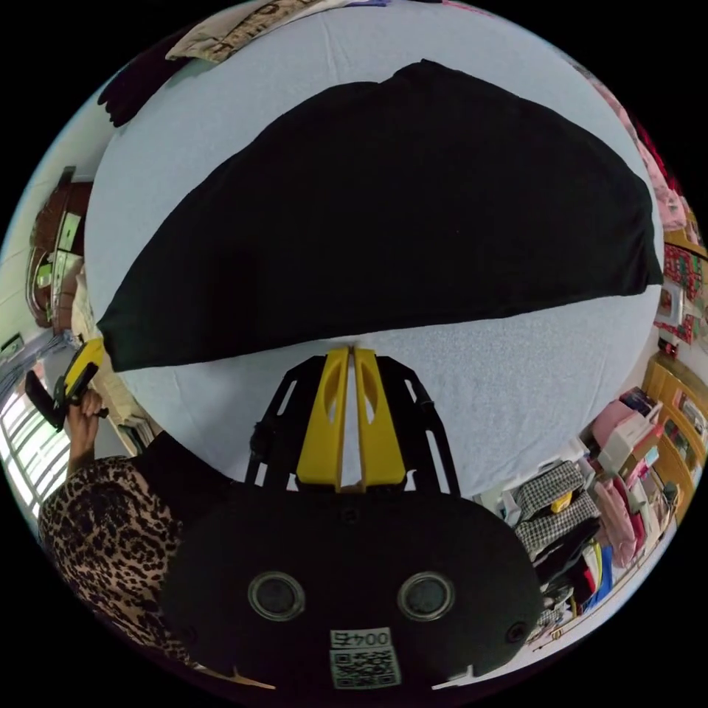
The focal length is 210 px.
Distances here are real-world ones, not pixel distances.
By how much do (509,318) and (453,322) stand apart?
0.06 meters

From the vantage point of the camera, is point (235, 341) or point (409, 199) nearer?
point (409, 199)

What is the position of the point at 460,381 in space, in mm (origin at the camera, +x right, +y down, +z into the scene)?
(105, 19, 194)

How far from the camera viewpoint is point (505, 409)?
0.20 metres

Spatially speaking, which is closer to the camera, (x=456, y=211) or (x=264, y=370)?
(x=456, y=211)

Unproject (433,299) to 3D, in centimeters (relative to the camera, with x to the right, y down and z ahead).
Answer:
(6.7, -5.5, 16.9)

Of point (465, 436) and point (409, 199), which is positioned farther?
point (465, 436)

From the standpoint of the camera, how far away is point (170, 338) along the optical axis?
21.5 cm

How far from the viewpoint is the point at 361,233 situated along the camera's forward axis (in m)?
0.16

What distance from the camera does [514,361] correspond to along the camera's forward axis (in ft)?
0.58

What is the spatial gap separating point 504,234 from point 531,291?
0.06 meters

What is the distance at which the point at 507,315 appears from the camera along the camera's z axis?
16.2cm

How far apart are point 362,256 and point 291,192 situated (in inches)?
3.60

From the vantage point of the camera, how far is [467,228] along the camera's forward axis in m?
0.14

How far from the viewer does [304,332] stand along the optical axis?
0.20 metres

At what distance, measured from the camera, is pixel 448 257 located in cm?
15.3

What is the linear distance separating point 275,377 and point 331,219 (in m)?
0.17

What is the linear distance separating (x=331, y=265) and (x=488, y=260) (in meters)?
0.14

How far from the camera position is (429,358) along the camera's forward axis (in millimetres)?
189

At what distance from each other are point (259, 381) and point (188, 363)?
0.12 meters

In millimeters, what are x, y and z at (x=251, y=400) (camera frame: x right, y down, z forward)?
(-134, 47, 242)
